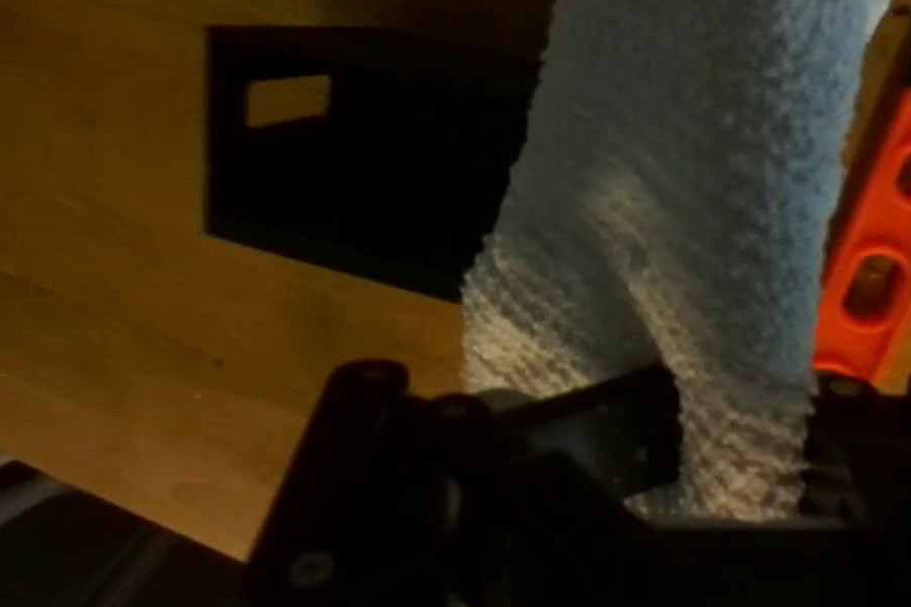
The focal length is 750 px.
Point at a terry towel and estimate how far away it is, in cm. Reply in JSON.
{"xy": [688, 166], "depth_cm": 13.0}
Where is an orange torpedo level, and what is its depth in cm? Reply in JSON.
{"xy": [908, 225], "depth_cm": 33.6}
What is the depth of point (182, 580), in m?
1.079
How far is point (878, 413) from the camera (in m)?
0.120
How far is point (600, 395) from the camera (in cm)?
12.7
